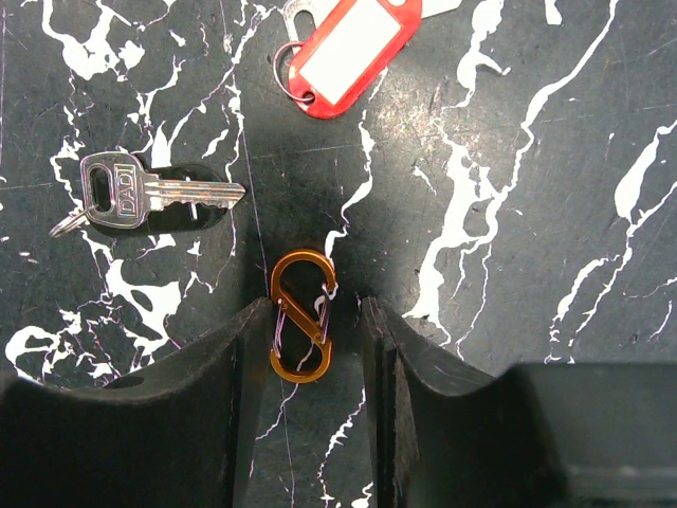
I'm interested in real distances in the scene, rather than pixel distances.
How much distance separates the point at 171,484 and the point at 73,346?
0.394ft

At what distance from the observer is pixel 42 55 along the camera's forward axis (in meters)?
0.127

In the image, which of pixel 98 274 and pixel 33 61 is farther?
pixel 98 274

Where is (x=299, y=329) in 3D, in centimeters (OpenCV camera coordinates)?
(-1.5, 2.7, 15.5)

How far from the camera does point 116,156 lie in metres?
0.133

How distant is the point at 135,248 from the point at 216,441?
0.088m

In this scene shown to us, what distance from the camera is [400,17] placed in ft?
0.398

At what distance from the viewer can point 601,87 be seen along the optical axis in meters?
0.131

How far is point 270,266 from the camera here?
148 mm

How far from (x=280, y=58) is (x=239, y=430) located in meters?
0.106

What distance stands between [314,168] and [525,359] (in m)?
0.108

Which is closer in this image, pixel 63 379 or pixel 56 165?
pixel 56 165

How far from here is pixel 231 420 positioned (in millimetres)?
93

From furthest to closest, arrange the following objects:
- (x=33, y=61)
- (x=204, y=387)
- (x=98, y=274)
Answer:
(x=98, y=274) > (x=33, y=61) > (x=204, y=387)

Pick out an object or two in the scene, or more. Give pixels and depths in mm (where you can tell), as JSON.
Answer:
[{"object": "silver key", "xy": [148, 194], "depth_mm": 135}, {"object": "gold S-shaped keyring", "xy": [302, 315]}, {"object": "desk", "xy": [508, 264], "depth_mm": 149}]

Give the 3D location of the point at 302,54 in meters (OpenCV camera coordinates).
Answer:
(-0.011, -0.060, 0.123)

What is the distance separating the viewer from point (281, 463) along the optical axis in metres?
0.173

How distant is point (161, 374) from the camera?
7.6 cm
